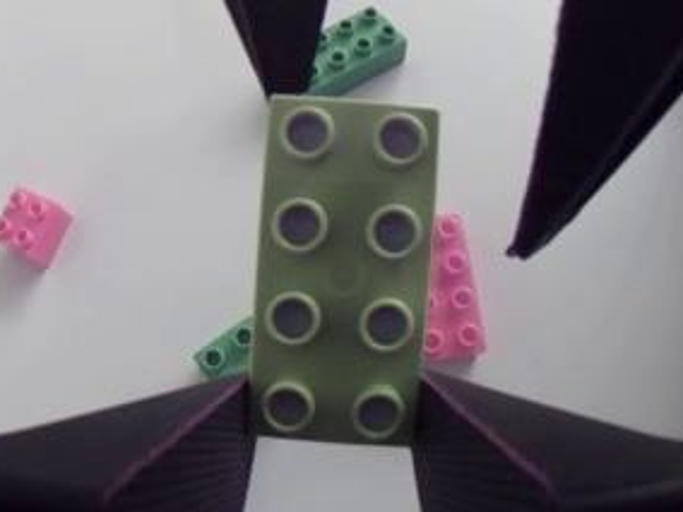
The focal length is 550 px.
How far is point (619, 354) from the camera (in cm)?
23.4
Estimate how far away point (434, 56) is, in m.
0.29
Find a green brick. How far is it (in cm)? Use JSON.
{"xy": [345, 219], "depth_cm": 9.5}
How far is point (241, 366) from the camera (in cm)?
22.0
